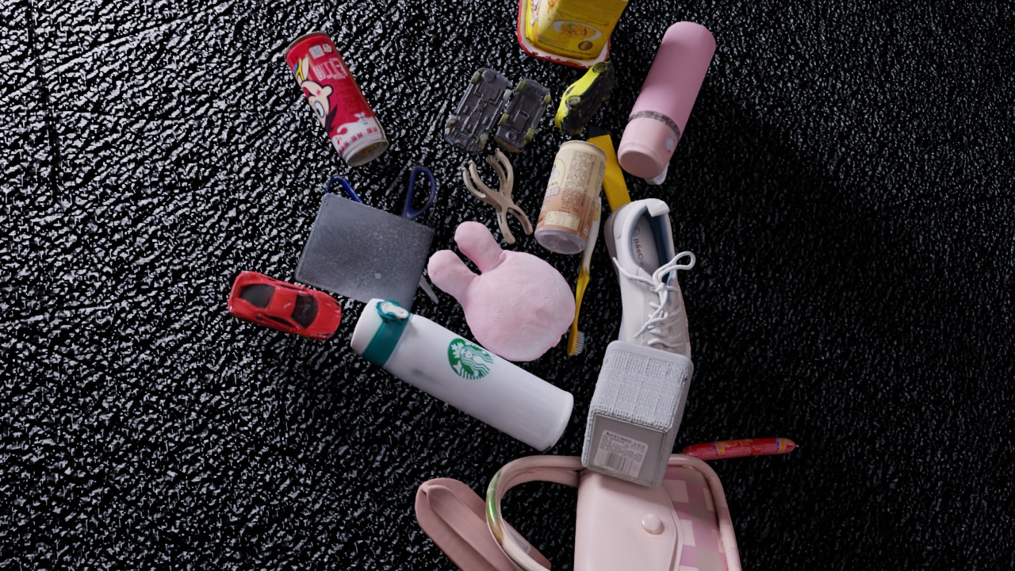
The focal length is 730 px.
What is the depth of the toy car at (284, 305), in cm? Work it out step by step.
Opposite edges: (230, 290), (340, 323)
Actual size ≈ 11.1 cm
Apparent size = √((340 − 230)² + (323 − 290)²) = 115 px
Depth = focal length × actual size ÷ apparent size = 730 × 11.1 ÷ 115 = 70.5 cm
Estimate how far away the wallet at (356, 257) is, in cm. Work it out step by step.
Opposite edges: (308, 237), (421, 276)
Actual size ≈ 12.2 cm
Apparent size = √((421 − 308)² + (276 − 237)²) = 120 px
Depth = focal length × actual size ÷ apparent size = 730 × 12.2 ÷ 120 = 74.2 cm
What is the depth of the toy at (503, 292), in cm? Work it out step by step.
Opposite edges: (455, 232), (566, 332)
Actual size ≈ 15.7 cm
Apparent size = √((566 − 455)² + (332 − 232)²) = 149 px
Depth = focal length × actual size ÷ apparent size = 730 × 15.7 ÷ 149 = 76.9 cm
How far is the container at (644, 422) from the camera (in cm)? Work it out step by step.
Opposite edges: (652, 347), (619, 478)
Actual size ≈ 13.3 cm
Apparent size = √((652 − 619)² + (478 − 347)²) = 135 px
Depth = focal length × actual size ÷ apparent size = 730 × 13.3 ÷ 135 = 71.9 cm
